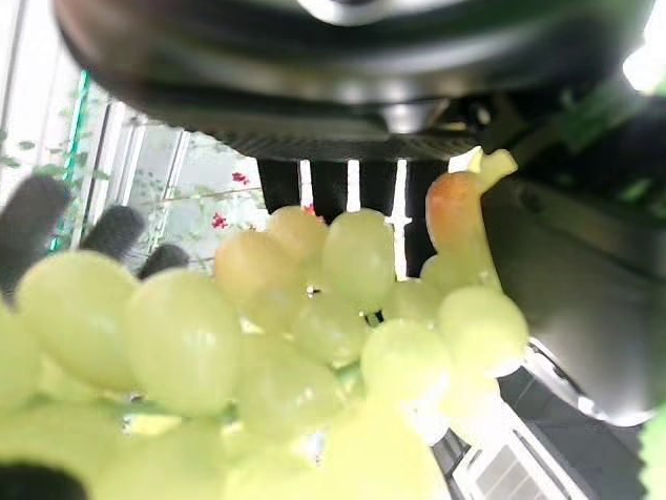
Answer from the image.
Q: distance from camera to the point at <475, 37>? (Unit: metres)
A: Maybe 0.048 metres.
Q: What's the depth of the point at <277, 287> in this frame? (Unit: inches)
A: It's about 3.2 inches away.
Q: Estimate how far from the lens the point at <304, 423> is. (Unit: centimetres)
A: About 7.2 centimetres.
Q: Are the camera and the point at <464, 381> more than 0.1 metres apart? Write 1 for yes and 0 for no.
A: 0
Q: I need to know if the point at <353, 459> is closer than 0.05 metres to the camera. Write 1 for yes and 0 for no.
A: 0
